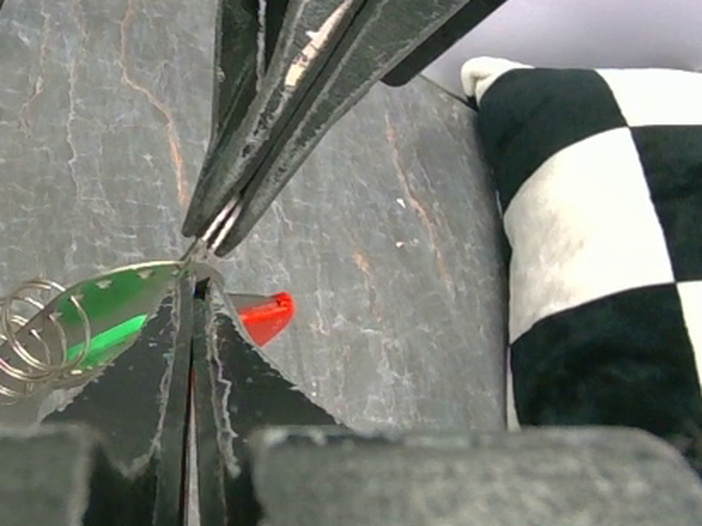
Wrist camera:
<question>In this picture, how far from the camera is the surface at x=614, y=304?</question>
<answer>60.3 centimeters</answer>
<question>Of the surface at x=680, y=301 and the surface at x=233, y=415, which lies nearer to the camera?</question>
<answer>the surface at x=233, y=415</answer>
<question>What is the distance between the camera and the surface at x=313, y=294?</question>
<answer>56.8 centimeters</answer>
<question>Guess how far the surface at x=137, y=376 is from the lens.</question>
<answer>9.2 centimeters</answer>
